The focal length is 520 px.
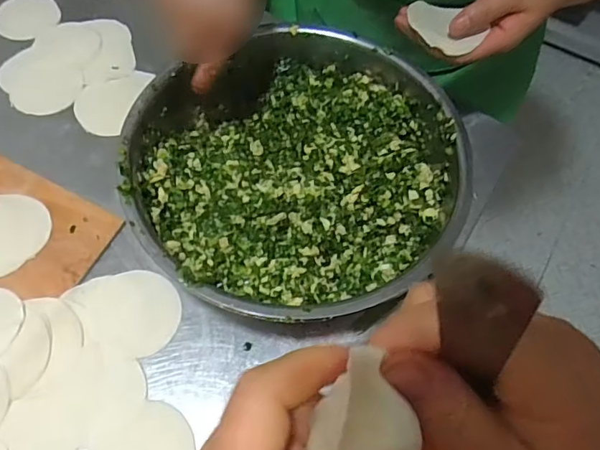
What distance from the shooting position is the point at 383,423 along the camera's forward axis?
0.547ft

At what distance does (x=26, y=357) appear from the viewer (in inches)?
15.74

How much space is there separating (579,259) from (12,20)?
1.200m

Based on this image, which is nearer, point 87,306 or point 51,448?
point 51,448

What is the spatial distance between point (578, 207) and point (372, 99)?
3.288ft

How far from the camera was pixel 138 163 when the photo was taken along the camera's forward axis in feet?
1.369

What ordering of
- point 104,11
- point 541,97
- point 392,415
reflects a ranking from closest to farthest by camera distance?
point 392,415 < point 104,11 < point 541,97

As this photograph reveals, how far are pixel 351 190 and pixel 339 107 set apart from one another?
3.55 inches

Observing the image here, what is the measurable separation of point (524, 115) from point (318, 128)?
1.010 metres

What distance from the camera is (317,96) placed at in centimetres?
49.6

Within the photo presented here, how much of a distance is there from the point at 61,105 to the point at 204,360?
31.7 centimetres

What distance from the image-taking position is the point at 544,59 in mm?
1411

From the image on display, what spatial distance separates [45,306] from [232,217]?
17.5cm

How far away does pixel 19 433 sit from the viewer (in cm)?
38.3

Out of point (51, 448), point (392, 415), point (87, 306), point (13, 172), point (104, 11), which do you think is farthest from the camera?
point (104, 11)

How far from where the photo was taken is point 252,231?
428 mm

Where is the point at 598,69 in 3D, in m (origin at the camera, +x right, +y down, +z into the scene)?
(0.817, -0.429, 1.464)

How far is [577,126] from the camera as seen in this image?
136.6 cm

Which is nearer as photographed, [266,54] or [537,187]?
[266,54]

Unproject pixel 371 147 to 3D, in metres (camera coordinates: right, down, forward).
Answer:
(0.066, -0.072, 0.485)

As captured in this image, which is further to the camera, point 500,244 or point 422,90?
point 500,244

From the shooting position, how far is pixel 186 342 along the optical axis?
16.98 inches

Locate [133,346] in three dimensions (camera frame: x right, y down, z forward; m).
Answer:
(-0.139, 0.101, 0.425)
